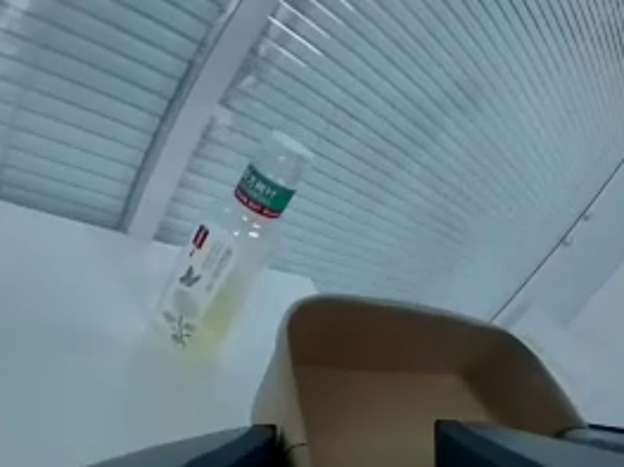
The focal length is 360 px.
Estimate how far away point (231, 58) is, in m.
0.312
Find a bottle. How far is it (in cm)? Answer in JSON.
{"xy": [231, 250], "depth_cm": 25.3}
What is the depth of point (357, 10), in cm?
37.6
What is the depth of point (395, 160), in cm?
54.7
